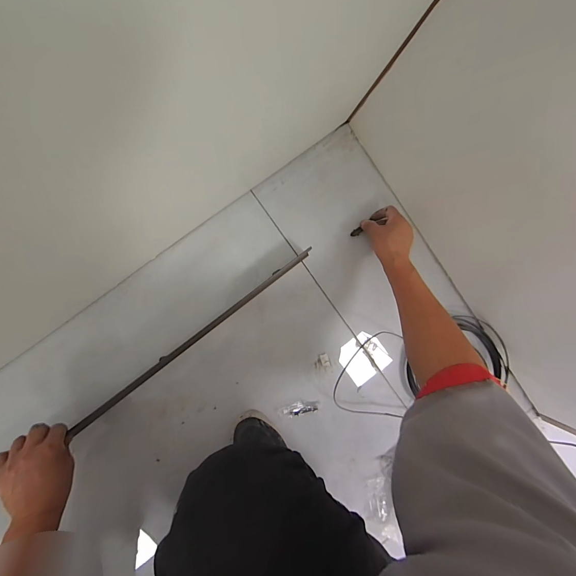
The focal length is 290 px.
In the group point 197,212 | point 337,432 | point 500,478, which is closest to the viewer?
point 500,478

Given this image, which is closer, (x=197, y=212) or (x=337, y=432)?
(x=197, y=212)

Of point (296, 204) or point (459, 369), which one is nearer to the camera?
point (459, 369)

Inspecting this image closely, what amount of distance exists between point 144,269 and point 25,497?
14.27 inches

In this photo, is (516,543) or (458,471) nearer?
(516,543)

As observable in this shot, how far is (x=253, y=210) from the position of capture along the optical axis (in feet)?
1.867

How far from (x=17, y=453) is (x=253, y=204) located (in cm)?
53.8

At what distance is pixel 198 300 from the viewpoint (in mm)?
562

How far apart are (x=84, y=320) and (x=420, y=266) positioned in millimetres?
685

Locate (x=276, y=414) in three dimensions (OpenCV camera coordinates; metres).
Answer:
(-0.023, 0.258, 0.594)

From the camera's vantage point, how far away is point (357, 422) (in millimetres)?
632

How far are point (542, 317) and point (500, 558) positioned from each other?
0.516m

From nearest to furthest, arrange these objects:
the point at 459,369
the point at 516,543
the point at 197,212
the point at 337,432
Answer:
the point at 516,543
the point at 459,369
the point at 197,212
the point at 337,432

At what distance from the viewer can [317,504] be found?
27.6 centimetres

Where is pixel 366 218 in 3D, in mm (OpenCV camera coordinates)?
(164, -145, 609)

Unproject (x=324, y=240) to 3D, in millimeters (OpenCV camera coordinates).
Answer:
(75, -98, 599)

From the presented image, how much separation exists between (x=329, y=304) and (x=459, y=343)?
0.888 feet

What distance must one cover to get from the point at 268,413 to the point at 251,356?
12.1 cm

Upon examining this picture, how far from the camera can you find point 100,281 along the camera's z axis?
525mm

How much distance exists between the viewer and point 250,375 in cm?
59.2

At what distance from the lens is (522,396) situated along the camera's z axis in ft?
2.326

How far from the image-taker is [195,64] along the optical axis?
0.451 metres

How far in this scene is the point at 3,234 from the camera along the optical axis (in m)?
0.513
